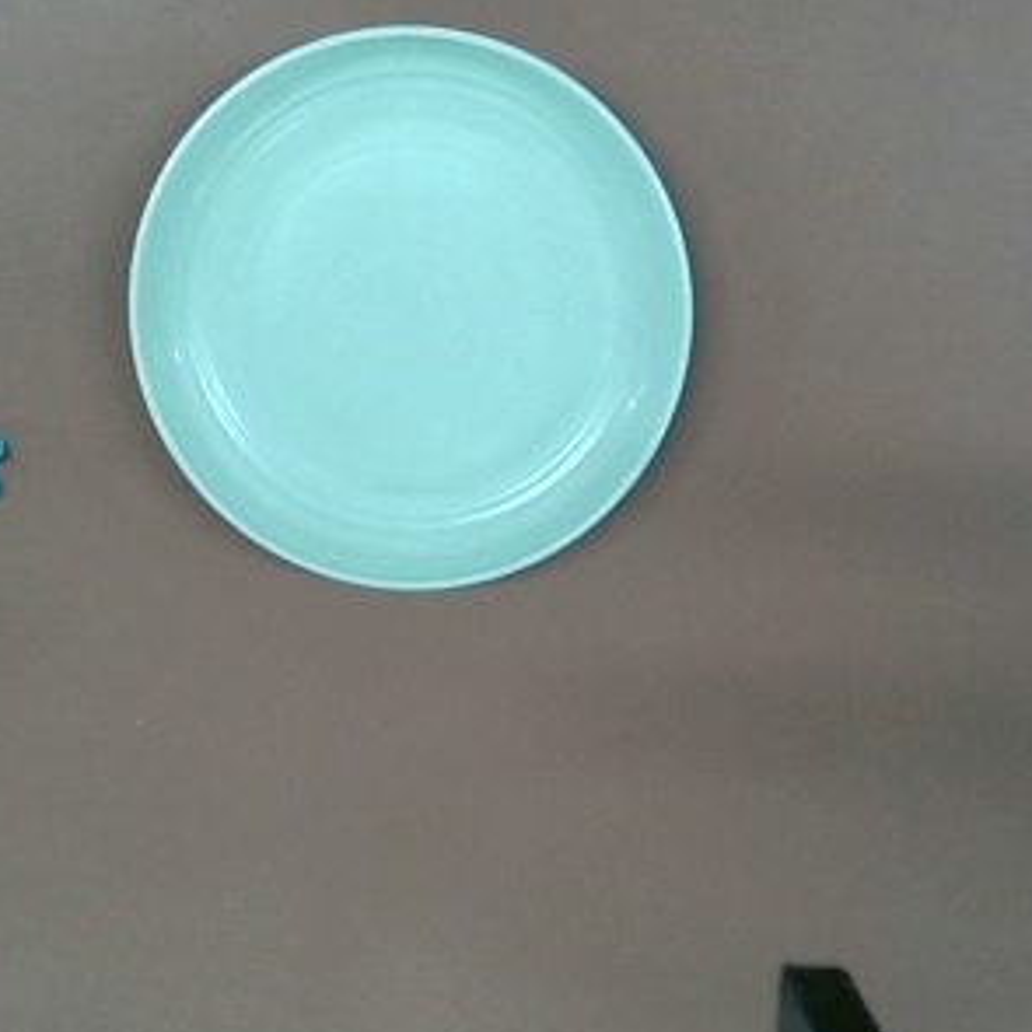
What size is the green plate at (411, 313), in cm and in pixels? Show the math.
Actual size ≈ 19.8 cm
Edge pixels: (131, 309), (694, 309)
Size in the image = 694 − 131 = 563 px
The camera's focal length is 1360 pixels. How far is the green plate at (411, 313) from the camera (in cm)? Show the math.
Depth = focal length × actual size ÷ size in the image = 1360 × 19.8 ÷ 563 = 47.8 cm
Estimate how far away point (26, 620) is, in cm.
53.7
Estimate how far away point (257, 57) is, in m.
0.480
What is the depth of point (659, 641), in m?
0.535
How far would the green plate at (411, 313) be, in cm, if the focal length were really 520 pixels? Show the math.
Depth = focal length × actual size ÷ size in the image = 520 × 19.8 ÷ 563 = 18.3 cm
